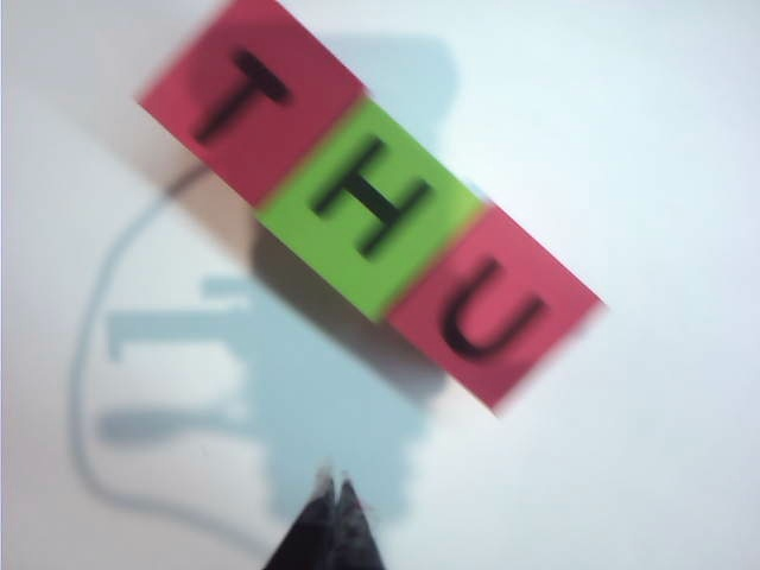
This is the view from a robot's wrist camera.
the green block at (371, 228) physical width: 50 millimetres
